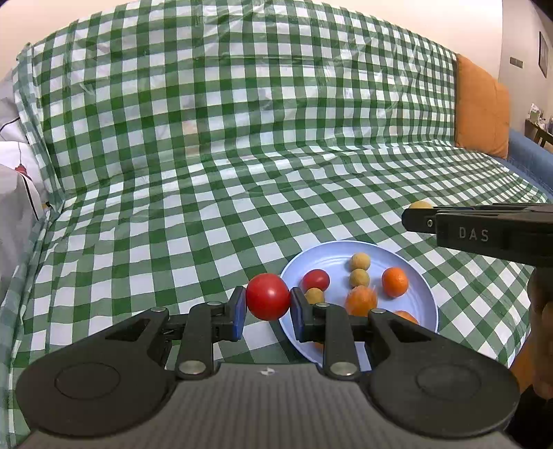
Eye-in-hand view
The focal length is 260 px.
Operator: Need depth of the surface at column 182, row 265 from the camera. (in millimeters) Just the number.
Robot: 341
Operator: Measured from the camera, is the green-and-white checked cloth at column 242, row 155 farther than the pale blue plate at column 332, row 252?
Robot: yes
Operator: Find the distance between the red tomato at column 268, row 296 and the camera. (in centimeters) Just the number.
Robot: 14.0
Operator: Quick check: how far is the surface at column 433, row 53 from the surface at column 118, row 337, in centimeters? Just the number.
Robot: 115.3
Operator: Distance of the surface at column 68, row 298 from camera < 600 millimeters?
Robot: yes
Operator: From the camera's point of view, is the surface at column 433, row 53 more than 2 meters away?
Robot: no
